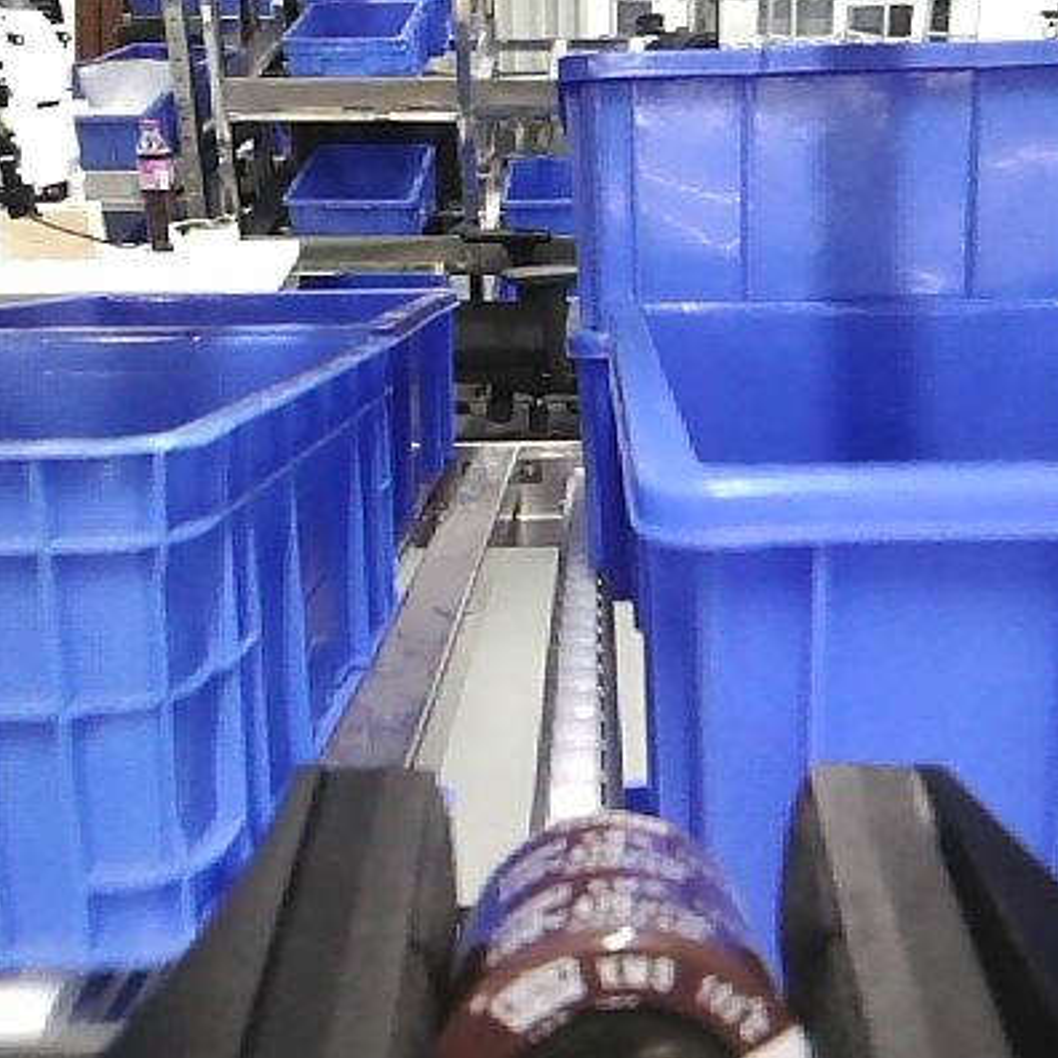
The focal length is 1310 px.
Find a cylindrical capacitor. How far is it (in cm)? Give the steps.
Pixel: (621, 1045)
Edges: (455, 999), (781, 999)
Apparent span = 781 - 455 = 326 px
Actual span ≈ 2.3 cm
Distance from the camera = focal length × actual span / apparent span = 1310 × 2.3 / 326 = 9.2 cm
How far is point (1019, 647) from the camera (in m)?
0.34
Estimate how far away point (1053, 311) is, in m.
0.78
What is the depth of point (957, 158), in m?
0.79
